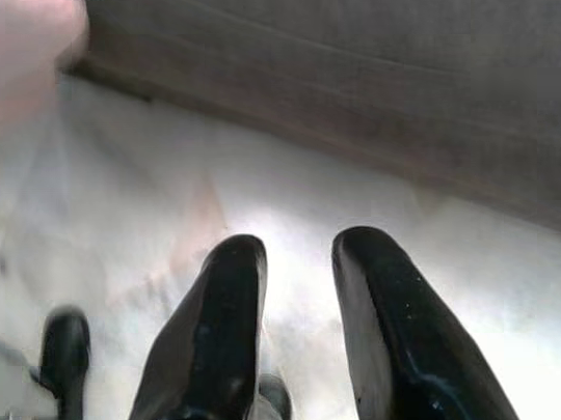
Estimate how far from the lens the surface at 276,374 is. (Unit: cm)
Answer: 61.1 centimeters
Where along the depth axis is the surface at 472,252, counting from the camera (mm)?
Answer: 627 millimeters
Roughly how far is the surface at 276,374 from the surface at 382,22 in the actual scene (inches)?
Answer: 19.7 inches
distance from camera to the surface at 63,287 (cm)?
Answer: 65.6 centimeters
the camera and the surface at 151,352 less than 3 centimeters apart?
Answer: No
